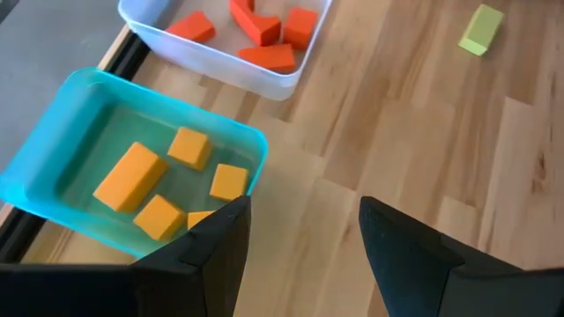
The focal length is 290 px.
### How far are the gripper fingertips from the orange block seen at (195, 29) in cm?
29 cm

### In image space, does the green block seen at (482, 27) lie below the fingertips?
No

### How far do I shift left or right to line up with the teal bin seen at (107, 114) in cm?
Left 19 cm

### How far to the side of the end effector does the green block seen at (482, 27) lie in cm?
Right 23 cm

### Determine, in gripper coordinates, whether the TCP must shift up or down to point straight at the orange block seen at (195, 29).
Up

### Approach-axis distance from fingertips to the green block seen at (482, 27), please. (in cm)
28 cm

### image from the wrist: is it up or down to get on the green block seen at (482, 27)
Up

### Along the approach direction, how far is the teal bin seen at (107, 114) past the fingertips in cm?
20 cm

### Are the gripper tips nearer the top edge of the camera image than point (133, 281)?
Yes

